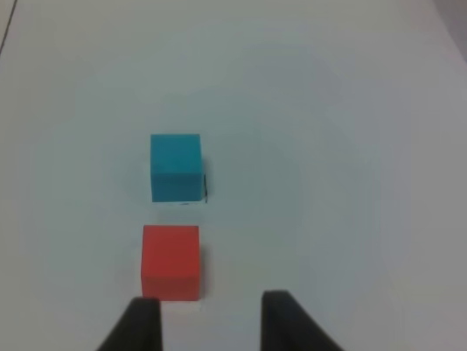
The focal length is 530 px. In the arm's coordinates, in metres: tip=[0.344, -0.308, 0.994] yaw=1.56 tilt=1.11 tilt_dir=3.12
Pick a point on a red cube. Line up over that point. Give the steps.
Red cube: pixel (170, 261)
Going straight down, the gripper lands: below the picture
Offset right in the picture: about -0.004 m
Offset up in the picture: about 0.144 m
Picture right, in the arm's axes = (cos(yaw), sin(yaw)) = (cos(1.56), sin(1.56)) = (0.011, 1.000)
Picture up, in the arm's axes = (-sin(yaw), cos(yaw)) = (-1.000, 0.011)
Move = offset right * picture right + offset up * picture up = -0.004 * (0.011, 1.000) + 0.144 * (-1.000, 0.011) = (-0.144, -0.002) m
Goal = tip + move = (0.344, -0.308) + (-0.144, -0.002) = (0.200, -0.310) m
Length of the move = sqrt((-0.144)^2 + (-0.002)^2) = 0.144 m
Lined up already (within 0.02 m)? 0.144 >= 0.02, so no
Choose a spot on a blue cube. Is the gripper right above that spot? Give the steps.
Blue cube: pixel (176, 167)
Going straight down, the gripper lands: below the picture
Offset right in the picture: about 0.001 m
Offset up in the picture: about 0.226 m
Picture right, in the arm's axes = (cos(yaw), sin(yaw)) = (cos(1.56), sin(1.56)) = (0.011, 1.000)
Picture up, in the arm's axes = (-sin(yaw), cos(yaw)) = (-1.000, 0.011)
Move = offset right * picture right + offset up * picture up = 0.001 * (0.011, 1.000) + 0.226 * (-1.000, 0.011) = (-0.226, 0.003) m
Goal = tip + move = (0.344, -0.308) + (-0.226, 0.003) = (0.118, -0.305) m
Length of the move = sqrt((-0.226)^2 + 0.003^2) = 0.226 m
Lined up (within 0.02 m)? 0.226 >= 0.02, so no
